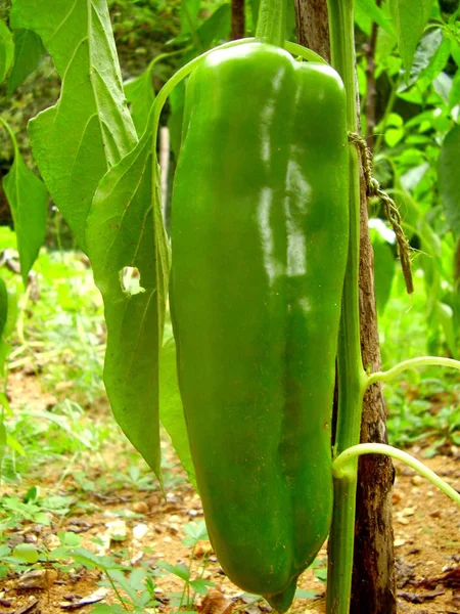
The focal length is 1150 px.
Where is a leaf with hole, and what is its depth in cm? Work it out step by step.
Pixel: (129, 311)
Edge pixels: (144, 133), (156, 474)
Apparent size = sqrt((156 - 144)^2 + (474 - 133)^2) = 341 px
Physical size: about 10.9 cm
Distance = focal length * physical size / apparent size = 1150 * 10.9 / 341 = 36.8 cm
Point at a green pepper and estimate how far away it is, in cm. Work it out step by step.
Pixel: (261, 304)
Edge pixels: (257, 42), (277, 607)
Apparent size = sqrt((277 - 257)^2 + (607 - 42)^2) = 565 px
Physical size: about 15.8 cm
Distance = focal length * physical size / apparent size = 1150 * 15.8 / 565 = 32.2 cm
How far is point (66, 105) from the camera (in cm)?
38.2
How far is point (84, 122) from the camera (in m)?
0.383
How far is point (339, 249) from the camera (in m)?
0.329
